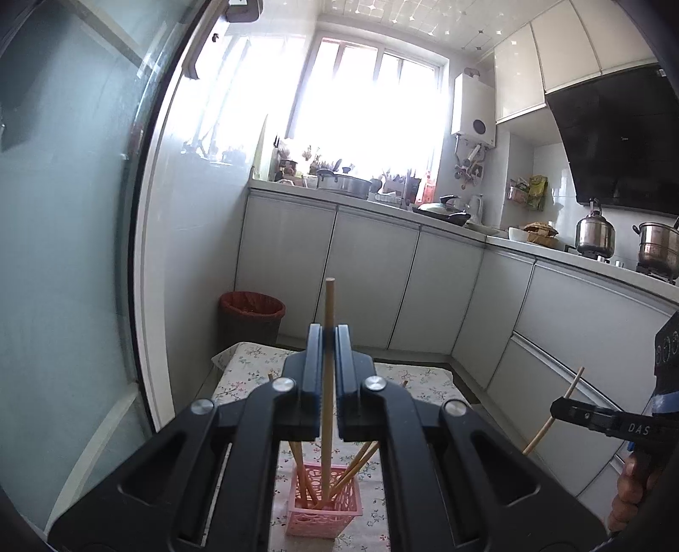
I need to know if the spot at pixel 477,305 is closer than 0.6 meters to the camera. no
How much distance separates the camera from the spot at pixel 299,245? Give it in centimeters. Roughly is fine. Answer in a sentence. In this image, the depth of the spot at pixel 299,245 is roughly 114 centimeters.
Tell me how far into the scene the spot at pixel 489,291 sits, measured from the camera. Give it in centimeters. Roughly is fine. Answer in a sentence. The spot at pixel 489,291 sits 111 centimeters from the camera.
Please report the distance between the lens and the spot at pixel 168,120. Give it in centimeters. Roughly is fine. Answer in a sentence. Looking through the camera, the spot at pixel 168,120 is about 21 centimeters away.
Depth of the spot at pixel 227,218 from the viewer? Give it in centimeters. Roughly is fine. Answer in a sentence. Looking through the camera, the spot at pixel 227,218 is about 88 centimeters away.
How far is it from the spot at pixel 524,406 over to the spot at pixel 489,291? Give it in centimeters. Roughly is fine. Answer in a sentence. The estimated distance from the spot at pixel 489,291 to the spot at pixel 524,406 is 59 centimeters.
